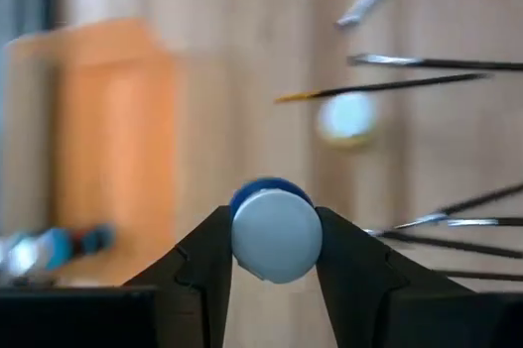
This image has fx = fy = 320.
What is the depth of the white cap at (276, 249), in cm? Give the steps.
Actual size ≈ 2.8 cm
Edges: (276, 189), (276, 283)
Size in pixels = 283 − 189 = 94 px
Depth = focal length × actual size / size in pixels = 320 × 2.8 / 94 = 9.5 cm
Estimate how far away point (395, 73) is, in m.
0.27
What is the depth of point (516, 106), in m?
0.24
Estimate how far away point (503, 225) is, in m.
0.24
